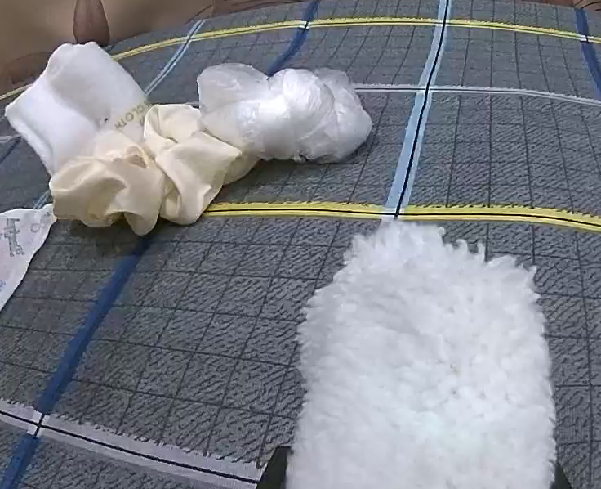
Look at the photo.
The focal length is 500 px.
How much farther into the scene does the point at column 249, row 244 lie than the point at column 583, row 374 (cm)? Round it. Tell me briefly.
Roughly 7 cm.
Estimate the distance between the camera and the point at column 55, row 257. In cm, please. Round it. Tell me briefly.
That's 22 cm.
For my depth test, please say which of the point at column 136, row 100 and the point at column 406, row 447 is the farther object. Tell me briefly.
The point at column 136, row 100 is the farther one.
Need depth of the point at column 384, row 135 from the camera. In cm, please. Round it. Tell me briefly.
Maybe 24 cm.
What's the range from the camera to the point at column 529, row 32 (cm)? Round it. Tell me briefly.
Roughly 31 cm.
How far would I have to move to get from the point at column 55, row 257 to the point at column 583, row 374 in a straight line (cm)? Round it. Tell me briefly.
~22 cm
